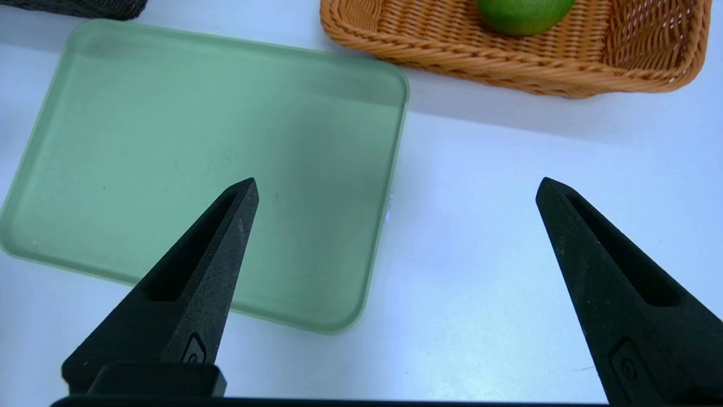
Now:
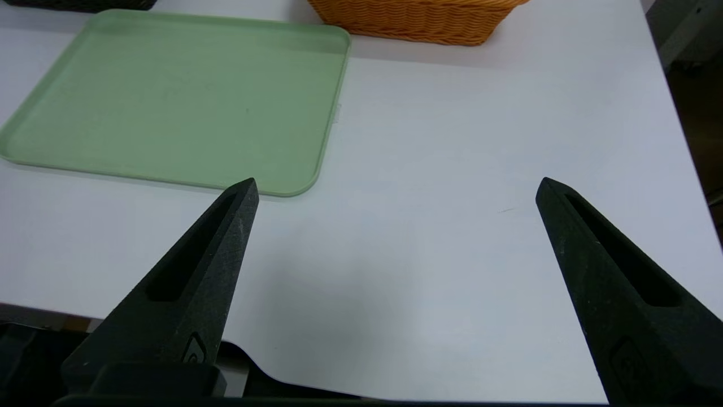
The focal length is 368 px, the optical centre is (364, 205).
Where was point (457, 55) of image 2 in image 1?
[551, 114]
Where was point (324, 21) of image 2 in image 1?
[373, 57]
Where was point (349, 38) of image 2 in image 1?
[406, 82]
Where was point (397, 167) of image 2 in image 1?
[461, 293]
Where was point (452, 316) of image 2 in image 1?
out of view
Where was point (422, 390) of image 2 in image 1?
out of view
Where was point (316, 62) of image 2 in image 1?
[361, 120]
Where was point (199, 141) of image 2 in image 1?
hidden
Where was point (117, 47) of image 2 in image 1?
[111, 83]
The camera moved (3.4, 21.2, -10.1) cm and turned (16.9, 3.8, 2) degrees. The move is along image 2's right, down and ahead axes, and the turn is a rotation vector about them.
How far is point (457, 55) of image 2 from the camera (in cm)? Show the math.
Match in image 1: (551, 114)
Lens distortion: small
Corrected for the turn = (551, 114) rotated by (-16.9, -3.8, -2) degrees = (515, 220)
Disparity in y = 220 − 55 = 165 px
Pixels from centre = 220 − 205 = 15 px
Depth = (focal length × move down − pixels from centre × move ahead) ÷ disparity = (368 × 21.2 − 15 × (-10.1)) ÷ 165 = (7801.6 − (-151.5)) ÷ 165 = 7953.1 ÷ 165 = 48.2 cm
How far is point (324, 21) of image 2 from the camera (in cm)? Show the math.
Match in image 1: (373, 57)
Lens distortion: small
Corrected for the turn = (373, 57) rotated by (-16.9, -3.8, -2) degrees = (346, 173)
Disparity in y = 173 − 21 = 152 px
Pixels from centre = 173 − 205 = -32 px
Depth = (focal length × move down − pixels from centre × move ahead) ÷ disparity = (368 × 21.2 − (-32) × (-10.1)) ÷ 152 = (7801.6 − 323.2) ÷ 152 = 7478.4 ÷ 152 = 49.2 cm
